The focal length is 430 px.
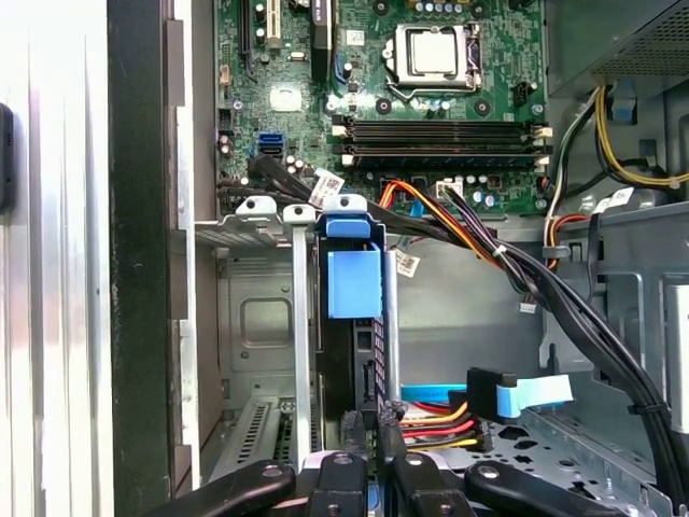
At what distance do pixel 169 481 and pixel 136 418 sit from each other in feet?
0.081

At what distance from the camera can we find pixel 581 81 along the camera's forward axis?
31.0 cm

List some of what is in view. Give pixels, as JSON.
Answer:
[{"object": "blue flat cable", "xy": [533, 391]}]

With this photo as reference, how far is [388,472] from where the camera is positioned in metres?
0.115

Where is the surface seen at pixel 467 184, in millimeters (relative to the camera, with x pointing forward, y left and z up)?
(314, -91, 58)

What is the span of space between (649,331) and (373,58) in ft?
0.829

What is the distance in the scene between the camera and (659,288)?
8.78 inches

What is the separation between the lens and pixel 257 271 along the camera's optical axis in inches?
12.54

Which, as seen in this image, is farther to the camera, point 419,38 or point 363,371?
point 419,38

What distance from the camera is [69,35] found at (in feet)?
1.021

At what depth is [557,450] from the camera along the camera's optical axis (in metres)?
0.254

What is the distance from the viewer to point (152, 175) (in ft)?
0.476

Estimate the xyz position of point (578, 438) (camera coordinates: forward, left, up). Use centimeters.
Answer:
(25.4, -14.1, -10.6)

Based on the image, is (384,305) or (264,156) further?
(264,156)

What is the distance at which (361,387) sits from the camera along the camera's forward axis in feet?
0.562

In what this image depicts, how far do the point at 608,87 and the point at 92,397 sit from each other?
447 mm

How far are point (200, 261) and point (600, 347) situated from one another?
0.226 meters

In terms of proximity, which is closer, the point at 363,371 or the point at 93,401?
the point at 363,371
